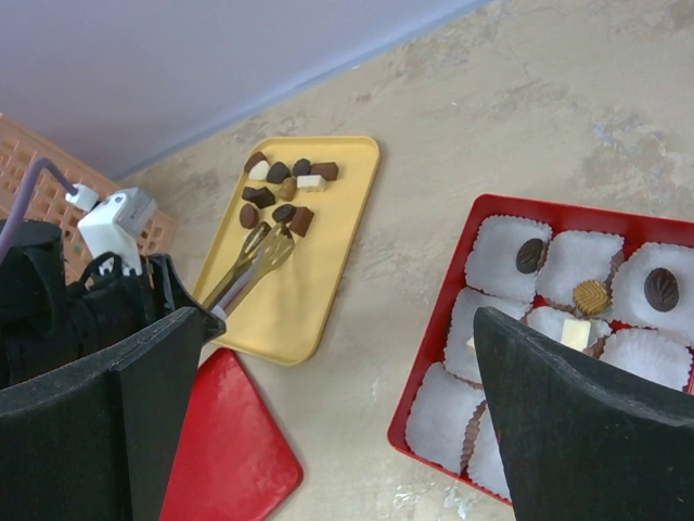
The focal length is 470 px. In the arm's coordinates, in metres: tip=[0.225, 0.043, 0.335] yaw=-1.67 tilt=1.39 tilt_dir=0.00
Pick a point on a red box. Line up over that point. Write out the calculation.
Red box: pixel (641, 228)
Spot straight below the gripper: (514, 435)
Error right in the picture ≈ 0.136 m
Error up in the picture ≈ 0.156 m
Picture right, in the arm's axes = (cos(yaw), sin(yaw)) = (cos(-1.67), sin(-1.67)) = (-0.099, -0.995)
Picture up, in the arm's axes = (-sin(yaw), cos(yaw)) = (0.995, -0.099)
Move = error right × picture right + error up × picture up = 0.136 × (-0.099, -0.995) + 0.156 × (0.995, -0.099) = (0.142, -0.151) m
Target = tip + move = (0.225, 0.043) + (0.142, -0.151) = (0.367, -0.108) m
Distance to move = √(0.142² + (-0.151)²) = 0.207 m
Lined up before moving (within 0.02 m)? 0.207 ≥ 0.02, so no
